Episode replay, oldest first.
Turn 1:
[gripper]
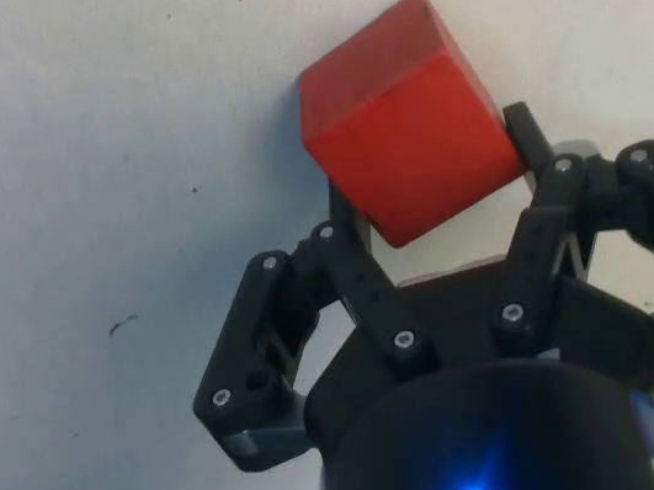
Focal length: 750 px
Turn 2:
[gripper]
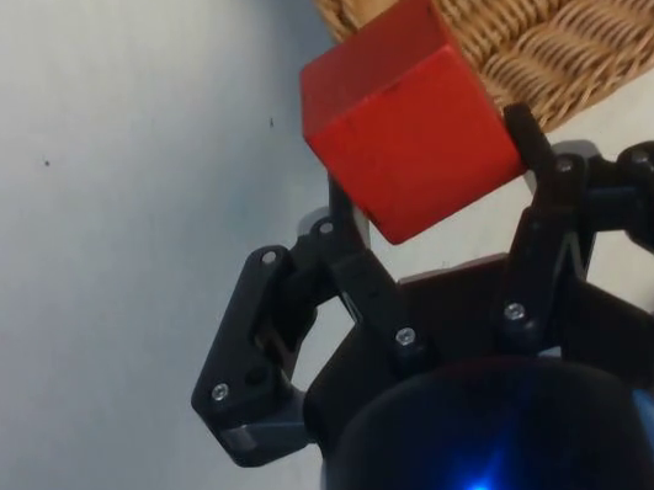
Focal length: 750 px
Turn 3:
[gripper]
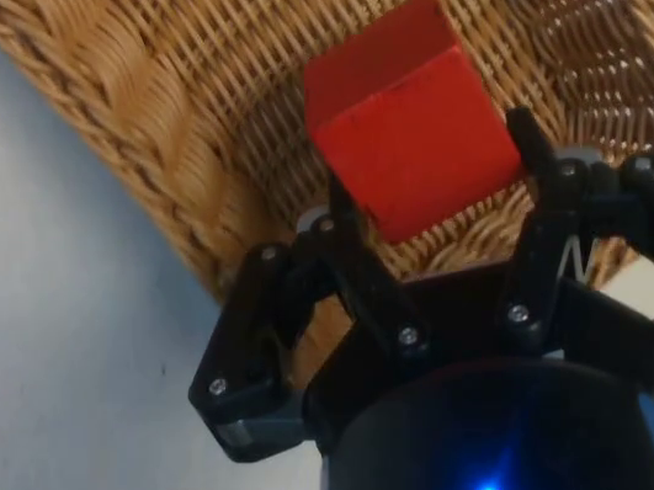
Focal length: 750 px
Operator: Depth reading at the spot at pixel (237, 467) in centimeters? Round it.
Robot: 35
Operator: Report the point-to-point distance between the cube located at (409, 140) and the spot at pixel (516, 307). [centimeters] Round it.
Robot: 7
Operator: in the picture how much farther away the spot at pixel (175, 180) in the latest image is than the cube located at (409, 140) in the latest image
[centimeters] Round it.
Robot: 6
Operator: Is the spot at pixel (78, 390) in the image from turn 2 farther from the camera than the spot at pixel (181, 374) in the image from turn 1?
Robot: Yes.
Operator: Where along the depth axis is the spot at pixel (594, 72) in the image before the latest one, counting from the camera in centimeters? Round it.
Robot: 32
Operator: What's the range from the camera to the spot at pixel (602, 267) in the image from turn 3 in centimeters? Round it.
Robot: 29
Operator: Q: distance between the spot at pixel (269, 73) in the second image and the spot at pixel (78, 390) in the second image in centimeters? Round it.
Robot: 21
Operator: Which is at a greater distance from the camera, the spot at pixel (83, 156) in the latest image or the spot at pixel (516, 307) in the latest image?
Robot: spot at pixel (83, 156) in the latest image
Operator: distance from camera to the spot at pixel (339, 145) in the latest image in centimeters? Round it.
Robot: 19
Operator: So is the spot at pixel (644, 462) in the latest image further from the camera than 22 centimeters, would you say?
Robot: No.
